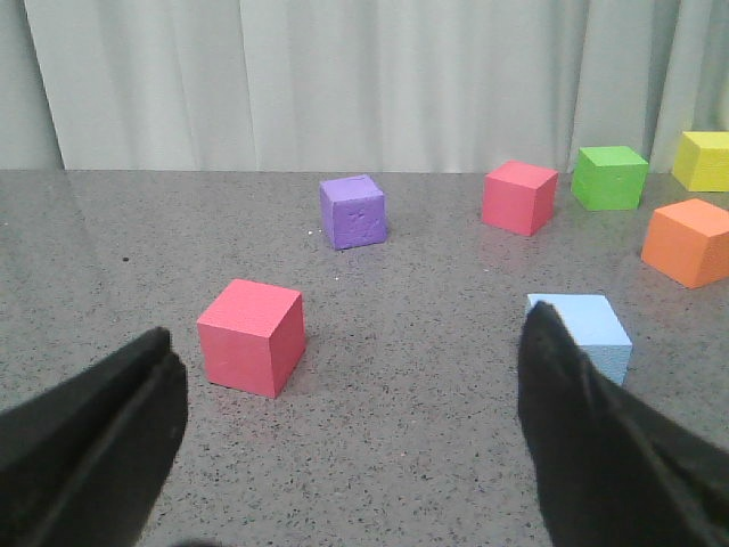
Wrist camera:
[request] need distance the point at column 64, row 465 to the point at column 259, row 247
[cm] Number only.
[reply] 56.1
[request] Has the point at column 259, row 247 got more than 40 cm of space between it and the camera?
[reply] yes
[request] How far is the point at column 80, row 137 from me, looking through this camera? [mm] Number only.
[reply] 805
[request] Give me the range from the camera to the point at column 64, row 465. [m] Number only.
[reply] 0.070
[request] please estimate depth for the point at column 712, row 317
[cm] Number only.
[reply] 50.3
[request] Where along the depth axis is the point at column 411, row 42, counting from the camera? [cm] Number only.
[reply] 71.3
